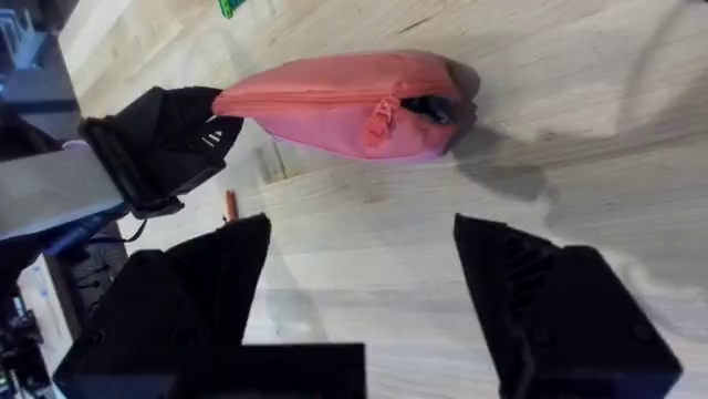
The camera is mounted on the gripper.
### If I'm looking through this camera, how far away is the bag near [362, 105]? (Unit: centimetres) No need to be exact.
Maybe 27 centimetres.

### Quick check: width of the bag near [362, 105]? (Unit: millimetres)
Best guess: 77 millimetres.

